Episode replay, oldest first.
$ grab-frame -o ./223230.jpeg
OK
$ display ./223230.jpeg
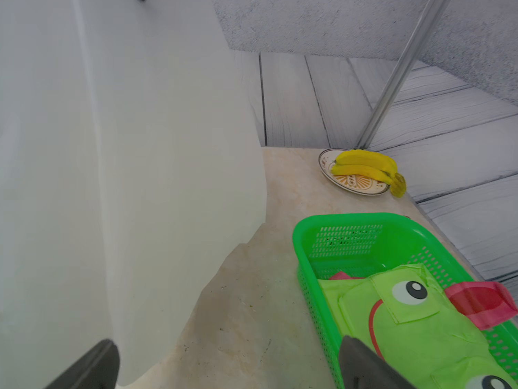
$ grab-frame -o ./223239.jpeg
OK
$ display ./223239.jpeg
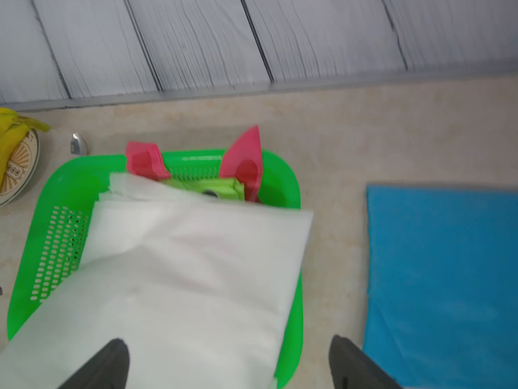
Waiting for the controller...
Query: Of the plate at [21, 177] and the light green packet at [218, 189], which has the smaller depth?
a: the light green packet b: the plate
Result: a
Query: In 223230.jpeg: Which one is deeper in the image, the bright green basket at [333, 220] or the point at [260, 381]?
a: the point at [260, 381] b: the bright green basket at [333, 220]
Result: b
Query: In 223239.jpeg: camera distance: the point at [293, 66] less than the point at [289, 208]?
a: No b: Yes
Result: a
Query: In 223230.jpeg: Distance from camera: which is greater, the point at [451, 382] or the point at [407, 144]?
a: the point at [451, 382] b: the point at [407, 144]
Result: b
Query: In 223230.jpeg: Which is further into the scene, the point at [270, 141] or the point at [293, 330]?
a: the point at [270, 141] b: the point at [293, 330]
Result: a
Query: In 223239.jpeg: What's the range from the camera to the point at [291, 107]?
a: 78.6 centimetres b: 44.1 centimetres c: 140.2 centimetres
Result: b
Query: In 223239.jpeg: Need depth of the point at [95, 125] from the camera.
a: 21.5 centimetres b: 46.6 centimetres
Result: b
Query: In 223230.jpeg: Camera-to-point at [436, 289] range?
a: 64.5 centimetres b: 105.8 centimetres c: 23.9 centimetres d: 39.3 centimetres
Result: d
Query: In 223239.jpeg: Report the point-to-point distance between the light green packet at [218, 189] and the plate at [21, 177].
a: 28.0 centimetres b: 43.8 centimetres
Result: b
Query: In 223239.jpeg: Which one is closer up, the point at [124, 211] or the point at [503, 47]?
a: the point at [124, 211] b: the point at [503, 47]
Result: a
